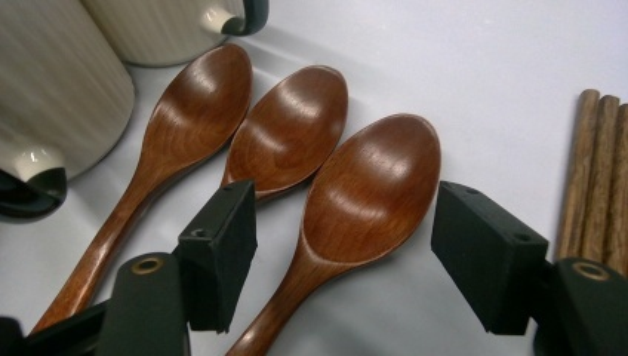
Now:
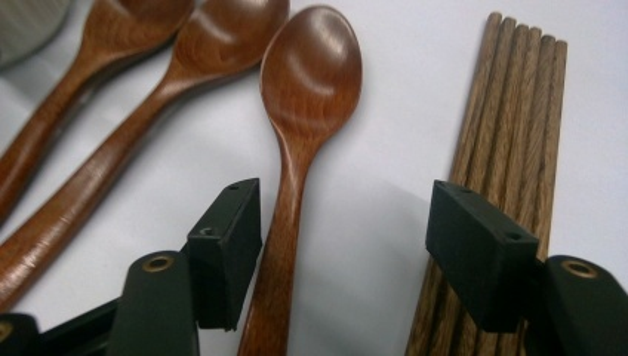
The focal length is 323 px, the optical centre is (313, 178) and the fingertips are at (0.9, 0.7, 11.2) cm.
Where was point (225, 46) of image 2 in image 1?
[280, 155]
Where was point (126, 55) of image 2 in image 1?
[182, 167]
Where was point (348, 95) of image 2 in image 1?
[409, 217]
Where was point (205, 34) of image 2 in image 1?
[256, 143]
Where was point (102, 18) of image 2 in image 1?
[160, 126]
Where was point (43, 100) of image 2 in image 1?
[108, 216]
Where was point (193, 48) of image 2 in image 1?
[246, 157]
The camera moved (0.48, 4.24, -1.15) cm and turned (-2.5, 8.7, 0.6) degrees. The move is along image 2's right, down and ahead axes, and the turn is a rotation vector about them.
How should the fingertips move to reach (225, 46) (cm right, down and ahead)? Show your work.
In image 1: (280, 155)
Lens distortion: small
With the camera's turn undone = (280, 155) rotated by (2.5, -8.7, -0.6) degrees = (229, 141)
Shift in y = 141 - 46 = 95 px
Pixels from centre = 141 - 178 = -37 px
Depth = (focal length × move down - pixels from centre × move ahead) / shift = (323 × 4.24 - (-37) × (-1.15)) / 95 = (1369.52 - 42.55) / 95 = 1326.97 / 95 = 14.0 cm
Right of the camera = (x - centre x) × depth / focal length = (225 - 313) × 14.0 / 323 = -3.8 cm
Down from the camera = (y - centre y) × depth / focal length = (46 - 178) × 14.0 / 323 = -5.7 cm
Offset = (right, down, depth) - fingertips = (-3.8, -5.7, 14.0) - (0.9, 0.7, 11.2) = (-4.7, -6.4, 2.8) cm
Between the fingers? no
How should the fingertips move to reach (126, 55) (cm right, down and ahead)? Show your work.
In image 1: (182, 167)
Lens distortion: small
With the camera's turn undone = (182, 167) rotated by (2.5, -8.7, -0.6) degrees = (120, 153)
Shift in y = 153 - 55 = 98 px
Pixels from centre = 153 - 178 = -25 px
Depth = (focal length × move down - pixels from centre × move ahead) / shift = (323 × 4.24 - (-25) × (-1.15)) / 98 = (1369.52 - 28.75) / 98 = 1340.77 / 98 = 13.7 cm
Right of the camera = (x - centre x) × depth / focal length = (126 - 313) × 13.7 / 323 = -7.9 cm
Down from the camera = (y - centre y) × depth / focal length = (55 - 178) × 13.7 / 323 = -5.2 cm
Offset = (right, down, depth) - fingertips = (-7.9, -5.2, 13.7) - (0.9, 0.7, 11.2) = (-8.8, -5.9, 2.5) cm
Between the fingers? no
